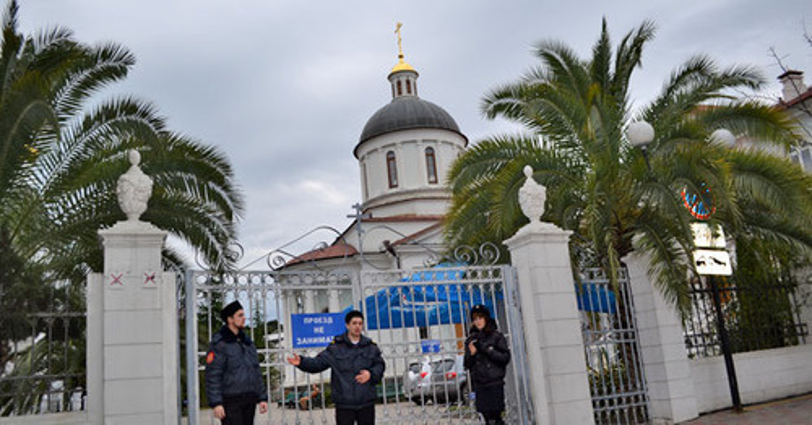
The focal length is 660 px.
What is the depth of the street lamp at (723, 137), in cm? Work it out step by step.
Edges: (710, 137), (735, 137)
Physical span ~ 38.1 cm
Span in pixels = 735 - 710 = 25 px
Distance = focal length * physical span / span in pixels = 660 * 38.1 / 25 = 1005.8 cm
